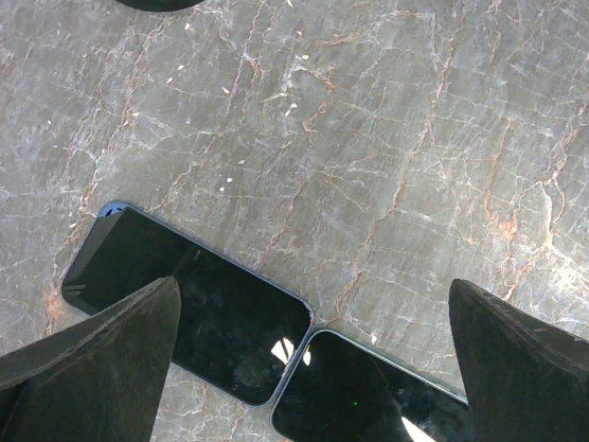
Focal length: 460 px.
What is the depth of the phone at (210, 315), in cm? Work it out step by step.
True size ≈ 14.7 cm
Edges: (82, 244), (290, 360)
Apparent size = √((290 - 82)² + (360 - 244)²) = 238 px
Depth = focal length × true size / apparent size = 460 × 14.7 / 238 = 28.4 cm
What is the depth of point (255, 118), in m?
0.285
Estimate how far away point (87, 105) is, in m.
0.287
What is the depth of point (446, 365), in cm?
28.1
